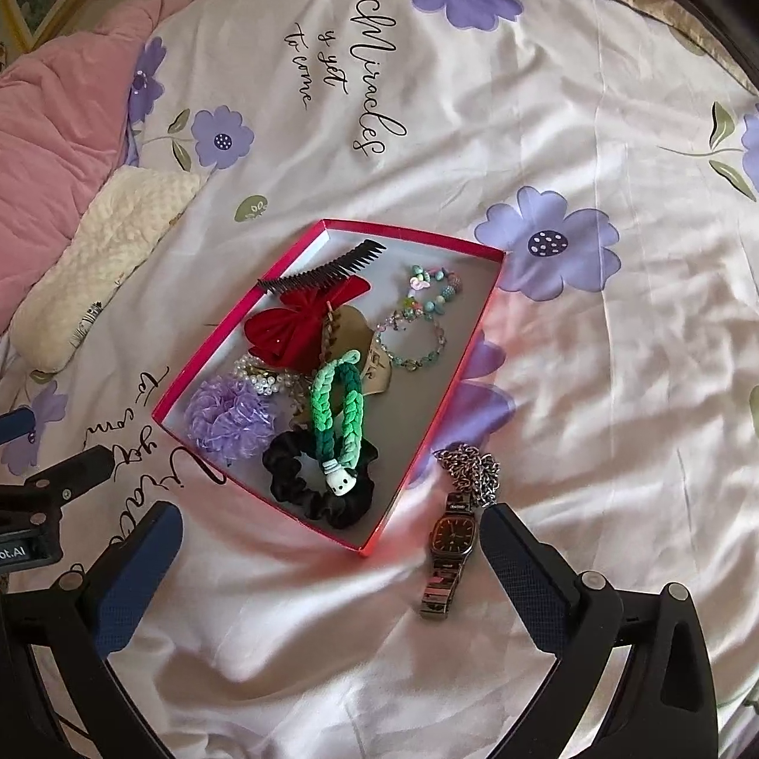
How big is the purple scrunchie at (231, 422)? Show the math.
Physical size ~ 6.2 cm
Edge pixels: (214, 456), (248, 381)
Apparent size = sqrt((248 - 214)**2 + (456 - 381)**2) = 82 px
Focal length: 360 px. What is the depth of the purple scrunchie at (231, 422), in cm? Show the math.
Distance from the camera = focal length * physical size / apparent size = 360 * 6.2 / 82 = 27.2 cm
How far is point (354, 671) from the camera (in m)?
0.145
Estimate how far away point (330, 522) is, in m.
0.211
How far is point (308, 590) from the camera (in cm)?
18.8
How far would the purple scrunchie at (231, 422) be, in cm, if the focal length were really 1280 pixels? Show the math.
Distance from the camera = focal length * physical size / apparent size = 1280 * 6.2 / 82 = 96.8 cm
